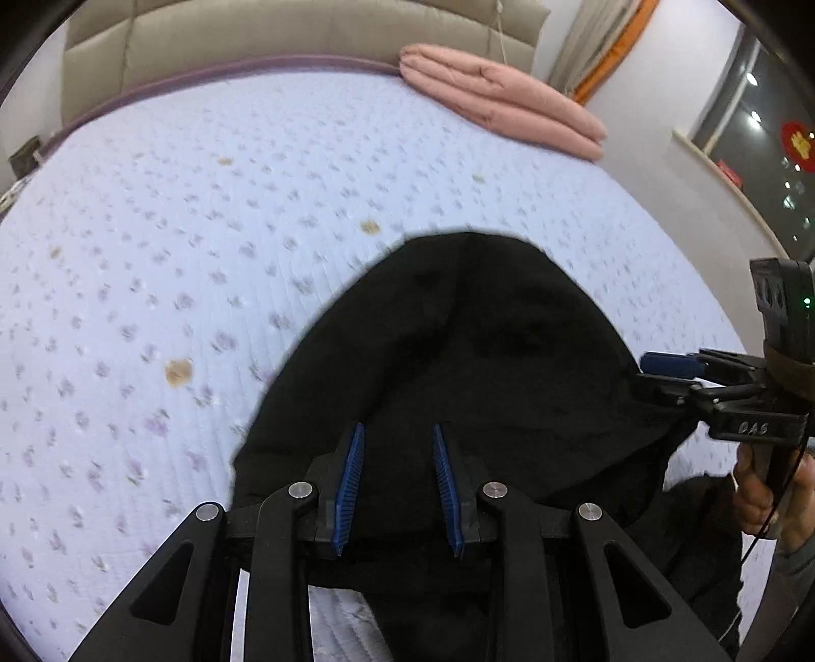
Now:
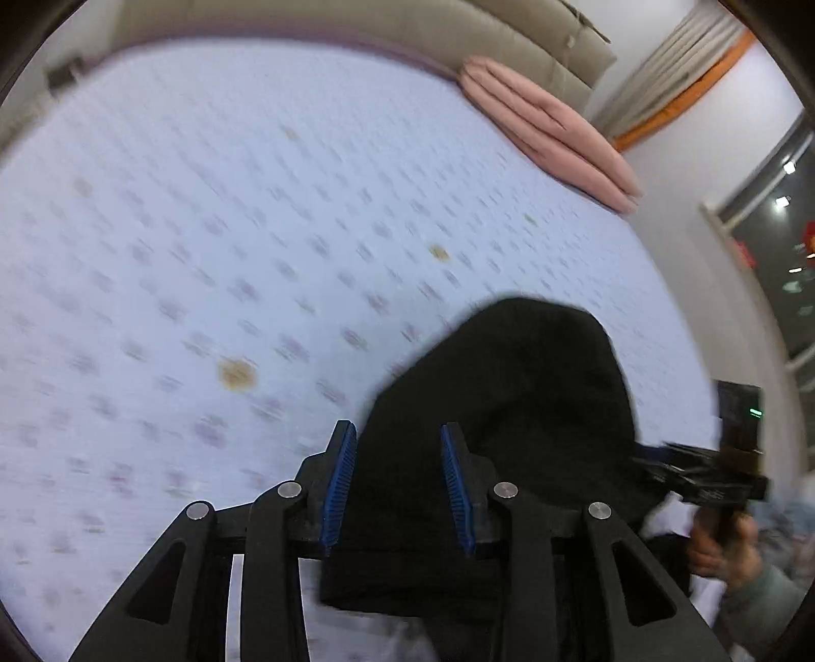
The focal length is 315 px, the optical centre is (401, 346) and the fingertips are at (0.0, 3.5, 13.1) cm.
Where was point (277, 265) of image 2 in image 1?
[211, 274]
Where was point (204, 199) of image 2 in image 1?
[150, 237]
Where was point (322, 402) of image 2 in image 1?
[252, 383]
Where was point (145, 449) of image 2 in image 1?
[111, 448]
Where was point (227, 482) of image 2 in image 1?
[173, 466]
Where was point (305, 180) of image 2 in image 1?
[238, 197]
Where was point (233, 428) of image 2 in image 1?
[175, 418]
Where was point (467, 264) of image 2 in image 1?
[400, 231]
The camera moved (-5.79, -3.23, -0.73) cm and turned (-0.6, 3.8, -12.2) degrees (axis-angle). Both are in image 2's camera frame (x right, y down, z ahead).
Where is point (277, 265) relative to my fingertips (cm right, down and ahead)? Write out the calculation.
Same point in image 1: (211, 274)
Lens distortion: too large to triangulate
Estimated depth ≈ 20.1 cm
Right of the camera ≈ -8.6 cm
Down from the camera ≈ -5.6 cm
From the fingertips = (right, down, depth) - fingertips = (-8.6, -5.6, 20.1) - (0.0, 3.5, 13.1) = (-8.6, -9.1, 7.0) cm
Would the fingertips close on that exact spot? no
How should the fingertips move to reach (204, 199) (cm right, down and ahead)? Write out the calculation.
Same point in image 1: (150, 237)
Lens distortion: too large to triangulate
Estimated depth ≈ 19.9 cm
Right of the camera ≈ -16.2 cm
Down from the camera ≈ -12.0 cm
From the fingertips = (right, down, depth) - fingertips = (-16.2, -12.0, 19.9) - (0.0, 3.5, 13.1) = (-16.2, -15.5, 6.8) cm
Would the fingertips close on that exact spot? no
